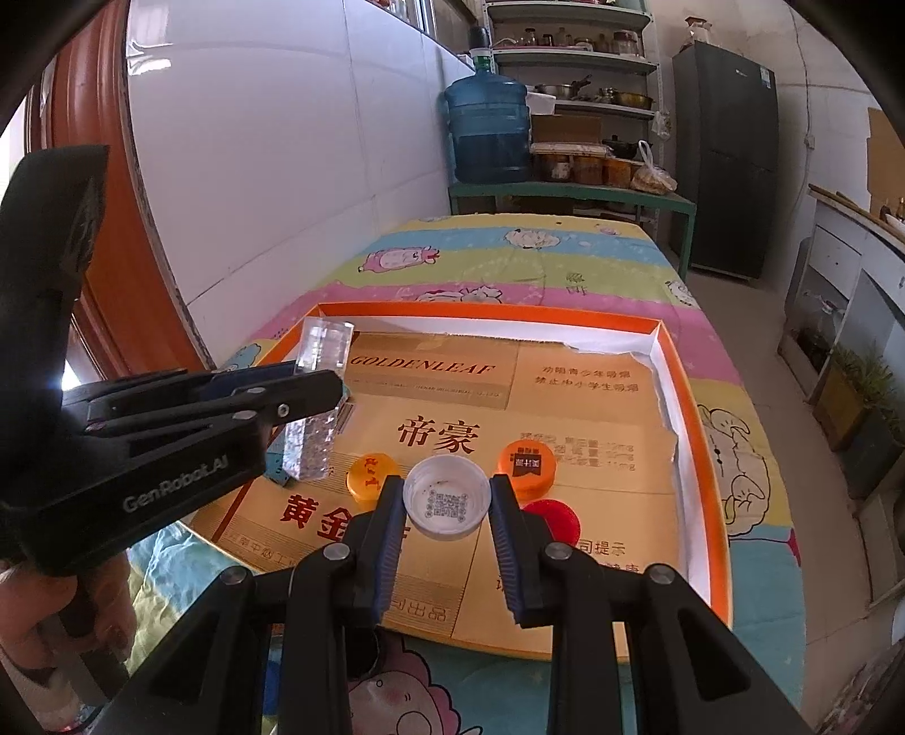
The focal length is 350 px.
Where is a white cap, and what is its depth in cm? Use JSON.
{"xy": [444, 491], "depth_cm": 11.5}
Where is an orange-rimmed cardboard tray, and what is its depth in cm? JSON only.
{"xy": [438, 379], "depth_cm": 24.4}
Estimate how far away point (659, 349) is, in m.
0.219
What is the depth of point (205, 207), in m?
0.257
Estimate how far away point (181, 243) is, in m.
0.243
